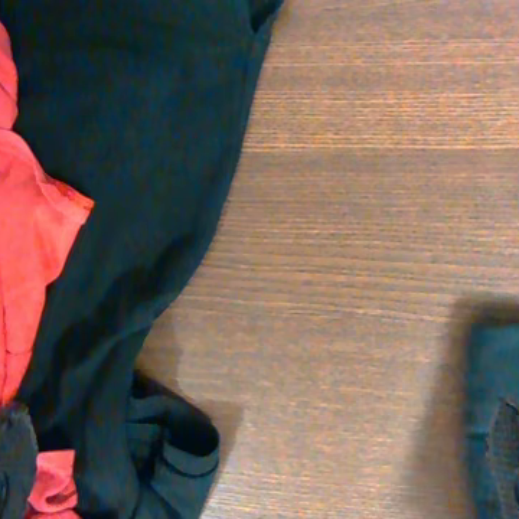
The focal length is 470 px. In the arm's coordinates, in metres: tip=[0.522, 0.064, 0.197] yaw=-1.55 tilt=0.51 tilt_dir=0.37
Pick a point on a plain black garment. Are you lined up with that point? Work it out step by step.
Plain black garment: pixel (140, 67)
Spot straight below the gripper: (323, 323)
Offset right in the picture ≈ -0.115 m
Offset up in the picture ≈ 0.160 m
Picture right, in the arm's axes = (cos(yaw), sin(yaw)) = (cos(-1.55), sin(-1.55)) = (0.021, -1.000)
Picture up, in the arm's axes = (-sin(yaw), cos(yaw)) = (1.000, 0.021)
Move = offset right × picture right + offset up × picture up = -0.115 × (0.021, -1.000) + 0.160 × (1.000, 0.021) = (0.158, 0.118) m
New position = tip + move = (0.522, 0.064) + (0.158, 0.118) = (0.680, 0.182) m
Distance to move = √(0.158² + 0.118²) = 0.197 m
Lined up (within 0.02 m)? 0.197 ≥ 0.02, so no
